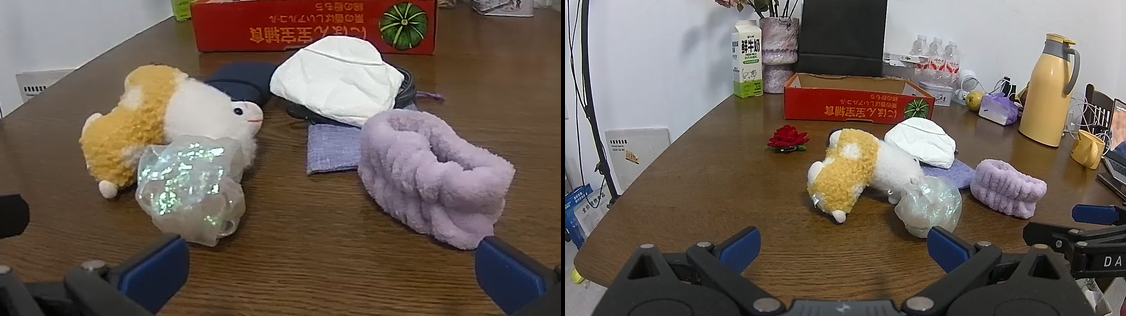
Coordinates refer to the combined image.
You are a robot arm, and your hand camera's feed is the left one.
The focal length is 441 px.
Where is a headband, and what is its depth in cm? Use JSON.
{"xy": [429, 176], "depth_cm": 21.4}
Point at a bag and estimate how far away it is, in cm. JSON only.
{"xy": [189, 187], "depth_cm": 22.4}
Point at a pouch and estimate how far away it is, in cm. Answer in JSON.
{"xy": [335, 86], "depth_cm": 36.9}
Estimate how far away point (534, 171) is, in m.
0.29
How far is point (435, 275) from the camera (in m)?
0.22
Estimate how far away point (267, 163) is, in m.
0.32
